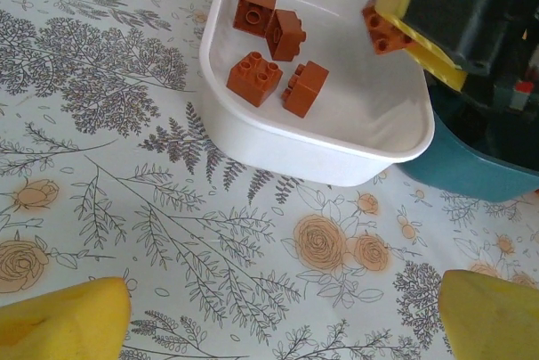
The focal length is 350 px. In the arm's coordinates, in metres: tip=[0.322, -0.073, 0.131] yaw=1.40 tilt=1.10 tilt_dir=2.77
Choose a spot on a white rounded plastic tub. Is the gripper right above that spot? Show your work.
White rounded plastic tub: at (318, 159)
Where the gripper would land: (204, 348)
Error right in the picture ≈ 0.051 m
Error up in the picture ≈ 0.102 m
Picture right, in the arm's axes = (cos(yaw), sin(yaw)) = (cos(1.40), sin(1.40)) = (0.170, 0.985)
Picture up, in the arm's axes = (-sin(yaw), cos(yaw)) = (-0.985, 0.170)
Move = error right × picture right + error up × picture up = 0.051 × (0.170, 0.985) + 0.102 × (-0.985, 0.170) = (-0.092, 0.068) m
Goal = tip + move = (0.322, -0.073) + (-0.092, 0.068) = (0.230, -0.005) m
Length of the move = √((-0.092)² + 0.068²) = 0.114 m
Lined up (within 0.02 m)? 0.114 ≥ 0.02, so no
